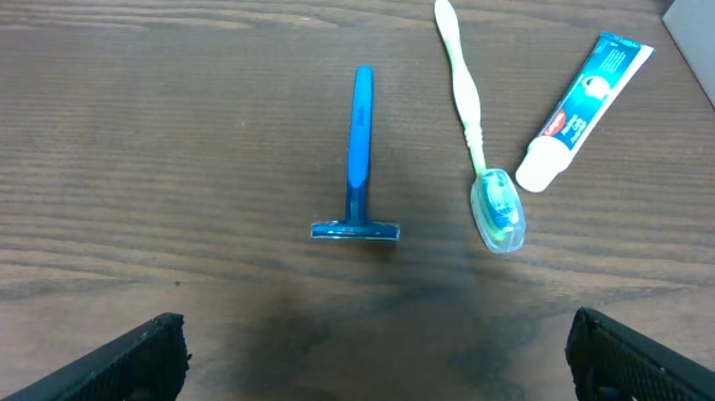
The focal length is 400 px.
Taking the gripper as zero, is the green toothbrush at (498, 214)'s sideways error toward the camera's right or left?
right

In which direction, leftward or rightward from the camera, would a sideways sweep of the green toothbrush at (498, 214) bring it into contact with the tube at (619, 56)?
rightward

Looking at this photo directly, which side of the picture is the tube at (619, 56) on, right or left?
right

